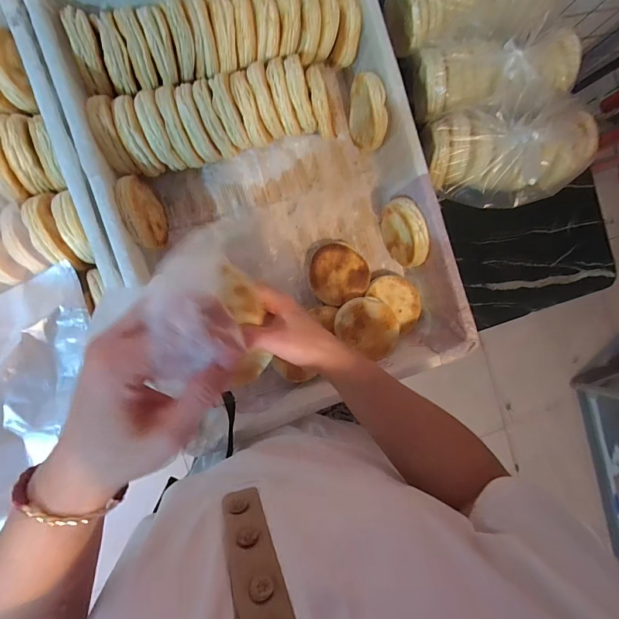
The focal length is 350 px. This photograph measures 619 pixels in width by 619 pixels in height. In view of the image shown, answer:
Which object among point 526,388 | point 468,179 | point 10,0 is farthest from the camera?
point 526,388

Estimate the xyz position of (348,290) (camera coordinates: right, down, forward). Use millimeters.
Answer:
(61, -29, 542)

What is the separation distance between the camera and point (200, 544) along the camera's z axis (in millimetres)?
222

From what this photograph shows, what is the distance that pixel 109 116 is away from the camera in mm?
426

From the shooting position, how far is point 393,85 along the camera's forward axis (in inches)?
18.24

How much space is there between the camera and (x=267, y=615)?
0.585 ft

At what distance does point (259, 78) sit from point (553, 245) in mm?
585

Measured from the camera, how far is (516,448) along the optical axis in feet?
4.73

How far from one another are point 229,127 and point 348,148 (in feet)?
0.66

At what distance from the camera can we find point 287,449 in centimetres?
36.8

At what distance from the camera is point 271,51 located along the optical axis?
0.48 metres

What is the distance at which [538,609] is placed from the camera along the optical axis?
18.4 cm

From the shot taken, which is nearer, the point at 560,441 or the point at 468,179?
the point at 468,179

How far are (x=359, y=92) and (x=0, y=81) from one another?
0.44 m

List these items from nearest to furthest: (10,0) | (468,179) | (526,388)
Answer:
(10,0) → (468,179) → (526,388)

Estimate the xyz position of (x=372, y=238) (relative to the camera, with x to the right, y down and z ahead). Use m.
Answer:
(0.104, -0.116, 0.574)

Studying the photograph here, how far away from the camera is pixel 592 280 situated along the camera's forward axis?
0.64m

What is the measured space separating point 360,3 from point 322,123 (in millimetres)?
160

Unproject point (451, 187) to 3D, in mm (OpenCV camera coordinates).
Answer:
(221, -189, 543)

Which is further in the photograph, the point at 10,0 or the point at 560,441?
the point at 560,441

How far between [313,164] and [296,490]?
0.47 meters

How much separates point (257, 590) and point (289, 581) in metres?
0.02
